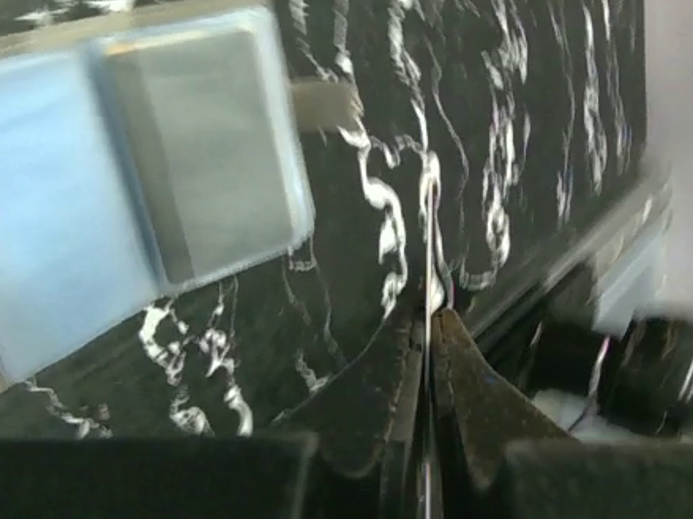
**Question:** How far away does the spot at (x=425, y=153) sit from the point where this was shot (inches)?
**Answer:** About 15 inches from the camera.

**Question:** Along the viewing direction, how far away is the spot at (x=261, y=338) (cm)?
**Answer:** Approximately 32 centimetres.

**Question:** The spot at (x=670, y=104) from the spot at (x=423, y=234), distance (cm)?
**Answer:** That's roughly 39 centimetres.

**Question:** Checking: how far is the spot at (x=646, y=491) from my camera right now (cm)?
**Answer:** Depth: 3 centimetres.

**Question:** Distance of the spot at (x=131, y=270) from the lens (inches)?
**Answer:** The spot at (x=131, y=270) sits about 10 inches away.

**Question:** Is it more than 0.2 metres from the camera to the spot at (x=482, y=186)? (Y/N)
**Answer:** Y

